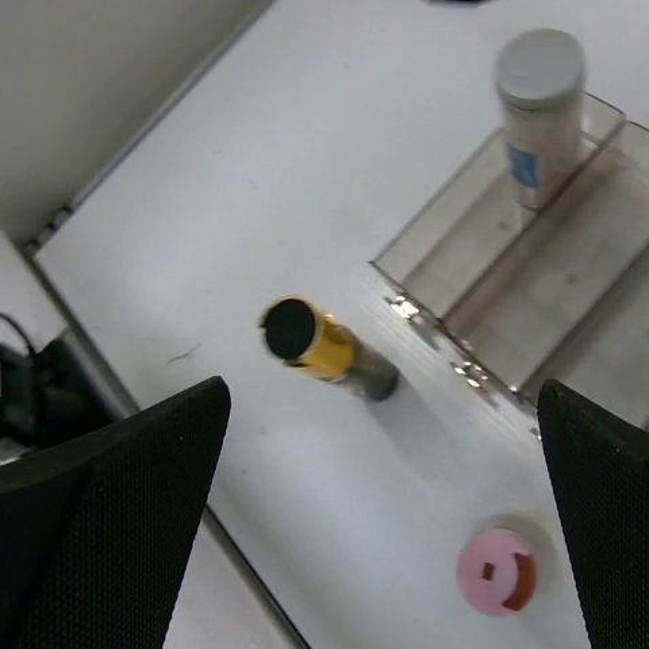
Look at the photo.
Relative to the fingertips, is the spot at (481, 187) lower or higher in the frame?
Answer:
higher
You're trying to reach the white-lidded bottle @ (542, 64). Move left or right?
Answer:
right
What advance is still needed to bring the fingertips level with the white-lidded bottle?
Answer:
about 26.8 centimeters
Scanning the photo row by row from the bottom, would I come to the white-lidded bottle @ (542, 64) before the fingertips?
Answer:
no
